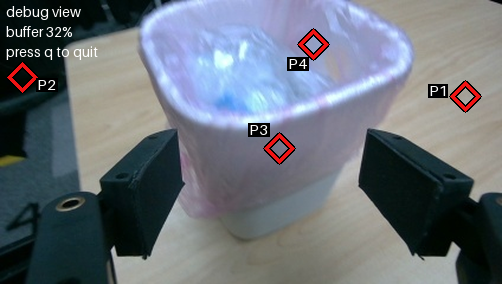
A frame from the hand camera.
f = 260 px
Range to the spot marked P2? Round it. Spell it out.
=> one hundred twenty-four centimetres
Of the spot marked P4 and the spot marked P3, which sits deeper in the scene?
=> the spot marked P4
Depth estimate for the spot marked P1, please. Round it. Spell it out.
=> thirty-four centimetres
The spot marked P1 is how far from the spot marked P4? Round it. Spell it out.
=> twenty-nine centimetres
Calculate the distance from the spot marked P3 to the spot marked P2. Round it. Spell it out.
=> one hundred sixty-one centimetres
